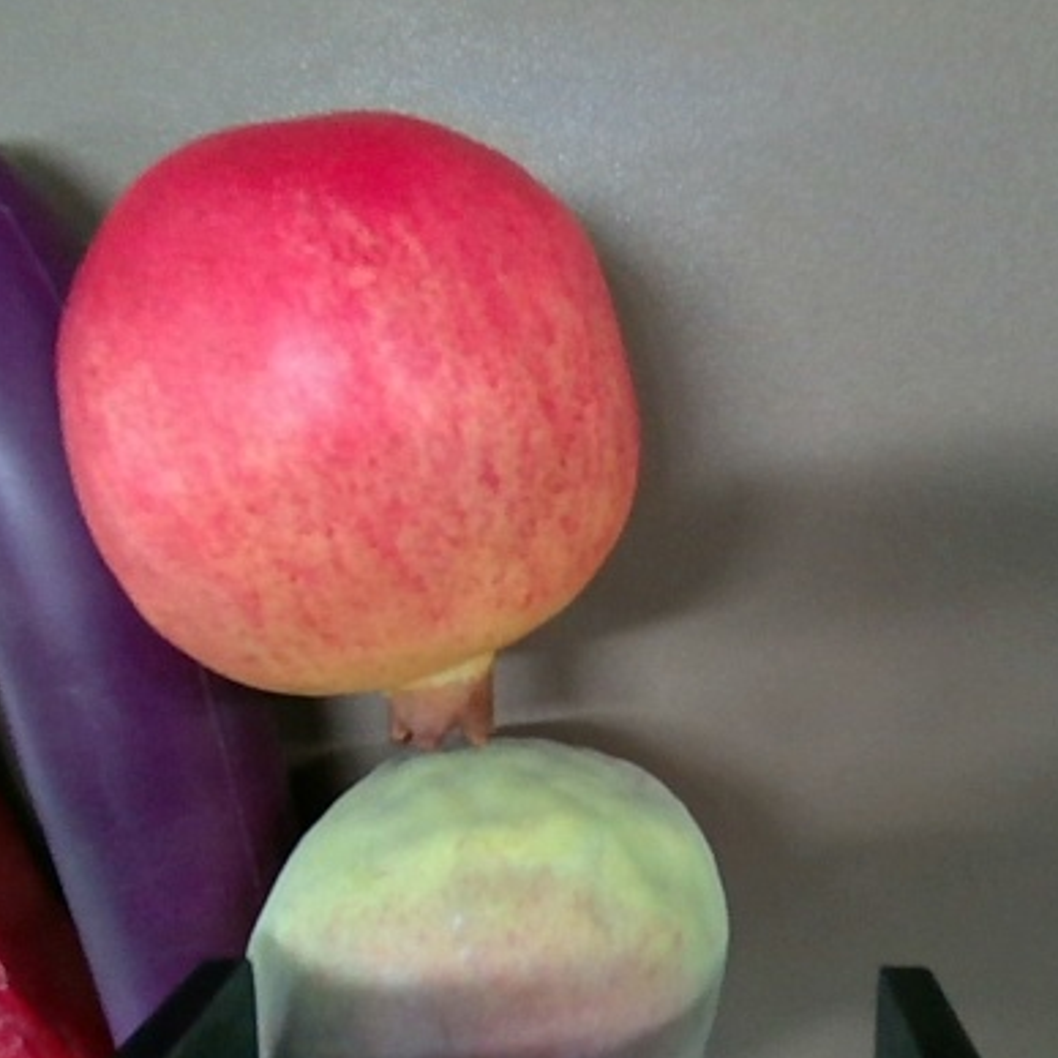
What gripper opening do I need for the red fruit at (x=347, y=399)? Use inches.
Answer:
2.8 inches.
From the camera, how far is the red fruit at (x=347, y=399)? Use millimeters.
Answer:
112 millimeters.
